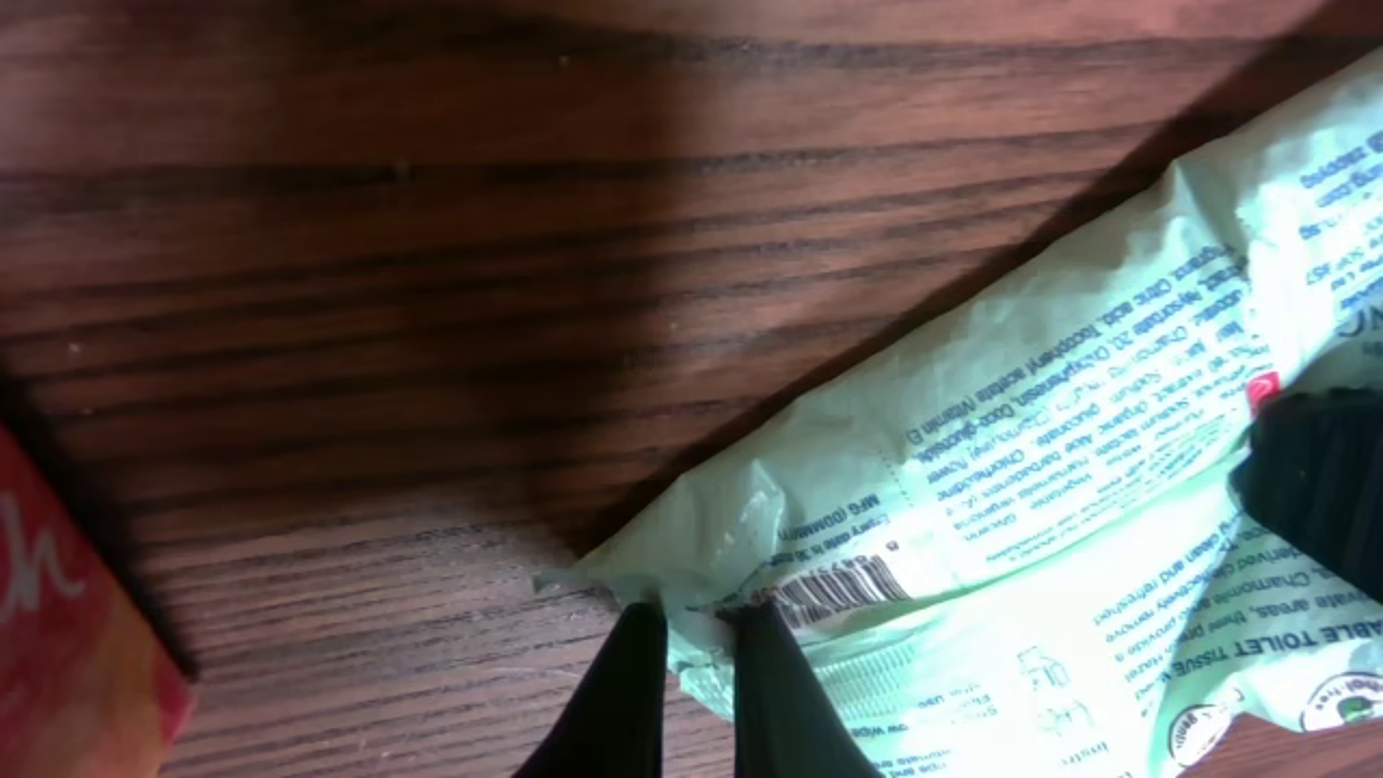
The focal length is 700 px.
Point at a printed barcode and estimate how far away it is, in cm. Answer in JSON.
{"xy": [824, 593], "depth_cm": 8.8}
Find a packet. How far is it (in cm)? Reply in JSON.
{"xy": [977, 517], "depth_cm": 8.4}
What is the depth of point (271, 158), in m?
0.067
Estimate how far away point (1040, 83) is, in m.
0.079
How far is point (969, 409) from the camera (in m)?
0.082
